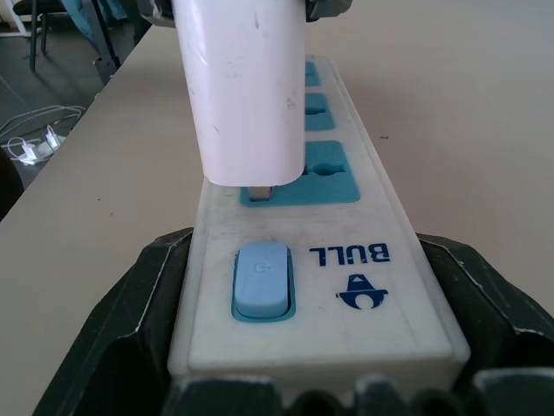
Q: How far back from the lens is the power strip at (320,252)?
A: Somewhere near 80 millimeters.
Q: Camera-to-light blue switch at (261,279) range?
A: It's about 71 millimeters away.
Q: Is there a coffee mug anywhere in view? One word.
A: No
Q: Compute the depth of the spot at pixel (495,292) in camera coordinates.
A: Its depth is about 64 millimeters.
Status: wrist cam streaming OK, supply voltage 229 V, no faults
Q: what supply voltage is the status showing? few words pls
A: 229 V
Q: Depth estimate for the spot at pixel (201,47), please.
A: I'd say 62 millimeters.
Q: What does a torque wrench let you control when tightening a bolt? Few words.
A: The tightening torque applied
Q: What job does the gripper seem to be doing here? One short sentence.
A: It seems to be plugging a white charger into a power strip, or pulling it out.
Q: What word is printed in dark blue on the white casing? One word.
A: Bull
